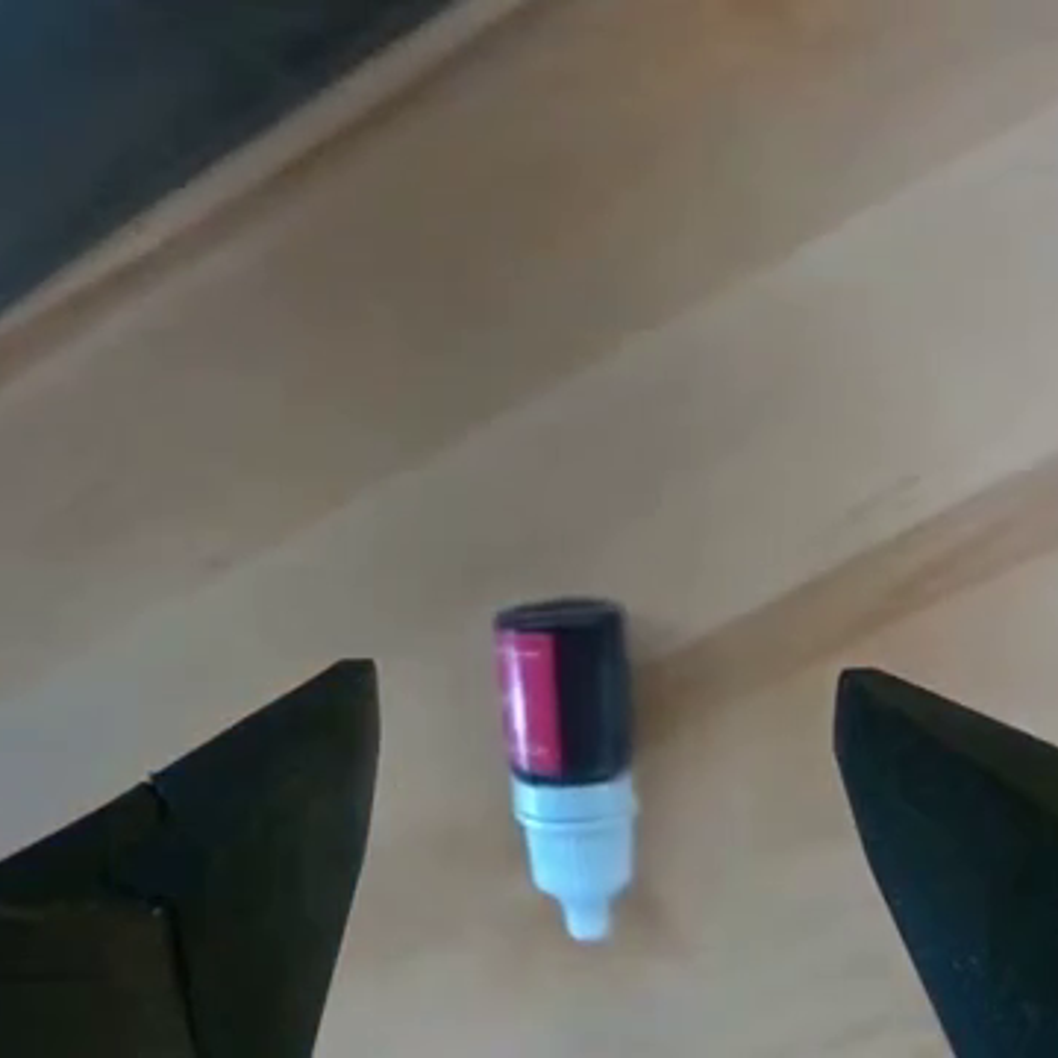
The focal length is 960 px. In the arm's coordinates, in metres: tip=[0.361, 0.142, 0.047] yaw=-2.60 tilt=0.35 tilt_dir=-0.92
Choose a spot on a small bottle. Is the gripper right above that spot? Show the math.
Small bottle: pixel (562, 665)
Spot straight below the gripper: (603, 676)
Offset right in the image ≈ -0.005 m
Offset up in the image ≈ 0.002 m
Image right, in the arm's axes = (cos(yaw), sin(yaw)) = (cos(-2.60), sin(-2.60)) = (-0.857, -0.516)
Image up, in the arm's axes = (-sin(yaw), cos(yaw)) = (0.516, -0.857)
Move = offset right · image right + offset up · image up = -0.005 · (-0.857, -0.516) + 0.002 · (0.516, -0.857) = (0.005, 0.001) m
New position = tip + move = (0.361, 0.142) + (0.005, 0.001) = (0.366, 0.143) m
Distance to move = √(0.005² + 0.001²) = 0.005 m
Lined up (within 0.02 m)? 0.005 < 0.02, so yes
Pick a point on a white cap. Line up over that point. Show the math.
White cap: pixel (577, 818)
Spot straight below the gripper: (603, 676)
Offset right in the image ≈ -0.003 m
Offset up in the image ≈ -0.020 m
Image right, in the arm's axes = (cos(yaw), sin(yaw)) = (cos(-2.60), sin(-2.60)) = (-0.857, -0.516)
Image up, in the arm's axes = (-sin(yaw), cos(yaw)) = (0.516, -0.857)
Move = offset right · image right + offset up · image up = -0.003 · (-0.857, -0.516) + (-0.020) · (0.516, -0.857) = (-0.008, 0.019) m
New position = tip + move = (0.361, 0.142) + (-0.008, 0.019) = (0.353, 0.161) m
Distance to move = √((-0.008)² + 0.019²) = 0.021 m
Already lined up (within 0.02 m)? 0.021 ≥ 0.02, so no
